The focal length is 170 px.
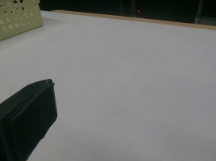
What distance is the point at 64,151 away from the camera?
158 mm

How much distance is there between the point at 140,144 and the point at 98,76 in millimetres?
125

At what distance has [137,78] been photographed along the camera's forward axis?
0.787 feet

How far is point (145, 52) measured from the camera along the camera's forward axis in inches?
12.04

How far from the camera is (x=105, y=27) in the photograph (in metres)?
0.43

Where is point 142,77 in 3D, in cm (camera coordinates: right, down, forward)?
(5.0, -0.4, 24.1)

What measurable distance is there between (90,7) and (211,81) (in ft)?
4.41

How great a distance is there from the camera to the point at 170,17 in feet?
4.96

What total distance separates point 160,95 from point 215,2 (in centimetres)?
151.4

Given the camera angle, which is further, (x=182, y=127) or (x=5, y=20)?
(x=5, y=20)

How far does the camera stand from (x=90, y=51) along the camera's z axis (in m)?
0.32

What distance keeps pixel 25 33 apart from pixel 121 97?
33.7 centimetres

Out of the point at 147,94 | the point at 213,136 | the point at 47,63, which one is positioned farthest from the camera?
the point at 47,63

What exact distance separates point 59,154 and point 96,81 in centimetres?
11.2

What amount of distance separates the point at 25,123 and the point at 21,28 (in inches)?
16.80

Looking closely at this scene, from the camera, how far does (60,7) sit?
118.1 cm

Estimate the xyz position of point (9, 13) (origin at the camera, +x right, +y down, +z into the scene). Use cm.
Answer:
(-21.3, -14.7, 40.0)

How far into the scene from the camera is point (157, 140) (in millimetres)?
156

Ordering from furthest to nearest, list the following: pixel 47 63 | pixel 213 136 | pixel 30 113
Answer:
pixel 47 63, pixel 213 136, pixel 30 113

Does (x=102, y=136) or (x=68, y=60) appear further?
(x=68, y=60)

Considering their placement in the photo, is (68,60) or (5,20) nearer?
(68,60)

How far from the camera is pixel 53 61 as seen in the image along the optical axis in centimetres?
30.3

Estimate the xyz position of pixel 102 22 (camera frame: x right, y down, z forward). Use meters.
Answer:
(-0.012, -0.159, 0.473)
